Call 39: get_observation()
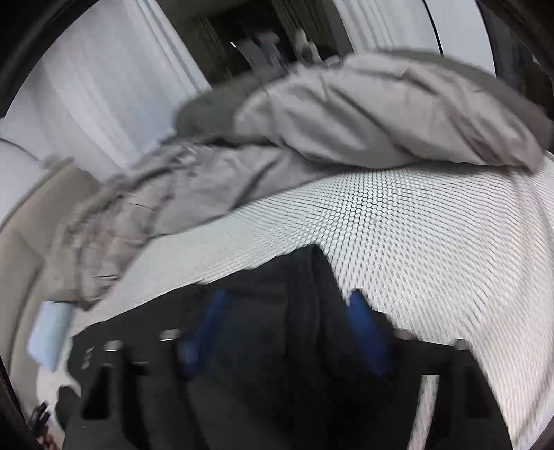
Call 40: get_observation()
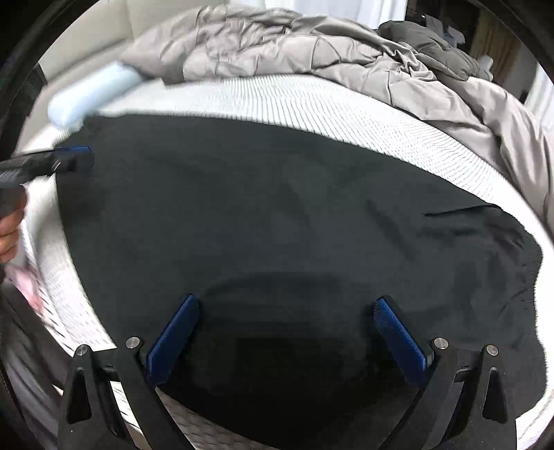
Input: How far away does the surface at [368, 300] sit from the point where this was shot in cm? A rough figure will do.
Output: Roughly 12 centimetres.
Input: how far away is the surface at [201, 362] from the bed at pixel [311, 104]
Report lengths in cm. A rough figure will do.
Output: Roughly 39 centimetres.
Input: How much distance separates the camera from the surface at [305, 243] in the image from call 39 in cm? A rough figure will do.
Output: Roughly 32 centimetres.
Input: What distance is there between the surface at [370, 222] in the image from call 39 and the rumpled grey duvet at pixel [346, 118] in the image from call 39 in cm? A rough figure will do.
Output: Roughly 17 centimetres.
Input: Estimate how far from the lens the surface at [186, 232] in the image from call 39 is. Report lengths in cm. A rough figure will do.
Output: Roughly 50 centimetres.
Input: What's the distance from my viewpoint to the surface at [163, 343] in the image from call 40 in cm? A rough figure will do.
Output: Roughly 7 centimetres.
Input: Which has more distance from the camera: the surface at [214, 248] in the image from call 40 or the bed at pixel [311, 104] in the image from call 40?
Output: The bed at pixel [311, 104] in the image from call 40.
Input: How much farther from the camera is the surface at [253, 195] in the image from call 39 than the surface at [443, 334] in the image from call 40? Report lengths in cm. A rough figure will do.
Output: 34 centimetres.
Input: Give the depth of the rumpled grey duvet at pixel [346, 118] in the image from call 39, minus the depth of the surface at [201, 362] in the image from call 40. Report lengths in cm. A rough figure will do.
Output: 19 centimetres.
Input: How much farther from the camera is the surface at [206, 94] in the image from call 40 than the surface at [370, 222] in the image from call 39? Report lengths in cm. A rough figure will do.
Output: 8 centimetres.
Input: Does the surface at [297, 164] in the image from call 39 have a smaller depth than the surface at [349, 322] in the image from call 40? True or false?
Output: False.
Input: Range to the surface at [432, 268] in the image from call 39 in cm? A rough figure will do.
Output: Roughly 21 centimetres.
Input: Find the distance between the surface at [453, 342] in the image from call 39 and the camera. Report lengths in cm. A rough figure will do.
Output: Roughly 14 centimetres.
